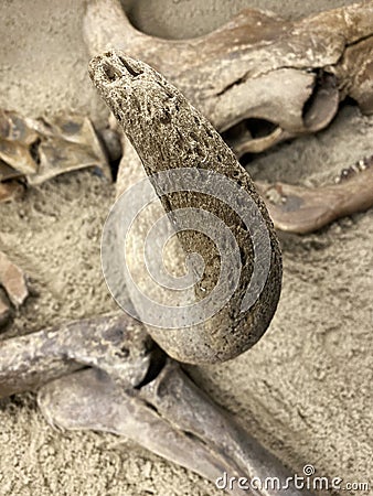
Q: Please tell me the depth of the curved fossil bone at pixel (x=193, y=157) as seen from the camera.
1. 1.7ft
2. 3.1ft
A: 2
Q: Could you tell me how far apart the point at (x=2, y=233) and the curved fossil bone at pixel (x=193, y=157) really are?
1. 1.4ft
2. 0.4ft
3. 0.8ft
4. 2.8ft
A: 1
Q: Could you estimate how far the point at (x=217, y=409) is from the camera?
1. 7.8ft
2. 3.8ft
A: 2
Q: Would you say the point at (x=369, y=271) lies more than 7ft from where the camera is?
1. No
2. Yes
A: 1
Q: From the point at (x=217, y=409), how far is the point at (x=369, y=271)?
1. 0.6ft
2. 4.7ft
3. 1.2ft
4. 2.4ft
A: 1
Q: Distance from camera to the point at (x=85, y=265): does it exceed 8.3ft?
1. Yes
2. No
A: 2
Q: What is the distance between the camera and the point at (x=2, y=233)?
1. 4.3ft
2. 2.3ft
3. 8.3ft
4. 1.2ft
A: 1
